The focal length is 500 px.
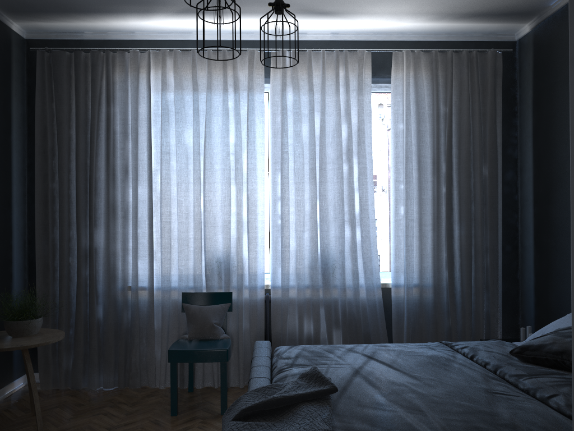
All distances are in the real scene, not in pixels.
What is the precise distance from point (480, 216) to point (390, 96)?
137 cm

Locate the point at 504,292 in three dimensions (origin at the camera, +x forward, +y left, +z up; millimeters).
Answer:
(4398, -1927, -607)

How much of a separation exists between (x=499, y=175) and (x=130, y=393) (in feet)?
11.5

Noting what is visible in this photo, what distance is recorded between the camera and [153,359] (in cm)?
407

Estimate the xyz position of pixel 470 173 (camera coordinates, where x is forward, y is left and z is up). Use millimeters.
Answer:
(4122, -1522, 417)

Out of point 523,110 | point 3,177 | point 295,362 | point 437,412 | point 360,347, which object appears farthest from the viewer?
point 523,110

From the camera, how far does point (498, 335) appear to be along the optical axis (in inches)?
163

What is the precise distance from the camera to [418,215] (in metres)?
4.15

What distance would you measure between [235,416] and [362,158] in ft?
8.88

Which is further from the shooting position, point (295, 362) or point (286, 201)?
point (286, 201)

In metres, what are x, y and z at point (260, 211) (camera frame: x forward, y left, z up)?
(4.12, 0.22, 0.10)

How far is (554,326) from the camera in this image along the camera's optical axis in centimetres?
305

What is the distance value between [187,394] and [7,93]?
2796 mm

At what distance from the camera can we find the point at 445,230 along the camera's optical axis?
13.7ft

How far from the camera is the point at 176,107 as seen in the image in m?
4.05

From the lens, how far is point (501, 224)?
4.20 meters

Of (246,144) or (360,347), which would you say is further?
(246,144)

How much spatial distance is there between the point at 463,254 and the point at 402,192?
0.73m

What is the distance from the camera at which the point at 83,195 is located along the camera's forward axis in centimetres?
409

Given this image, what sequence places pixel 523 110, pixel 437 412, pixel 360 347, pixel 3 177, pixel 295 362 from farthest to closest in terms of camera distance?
pixel 523 110
pixel 3 177
pixel 360 347
pixel 295 362
pixel 437 412

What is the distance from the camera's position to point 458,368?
2.48 meters

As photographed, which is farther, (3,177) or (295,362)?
(3,177)

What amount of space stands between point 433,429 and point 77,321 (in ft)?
10.5
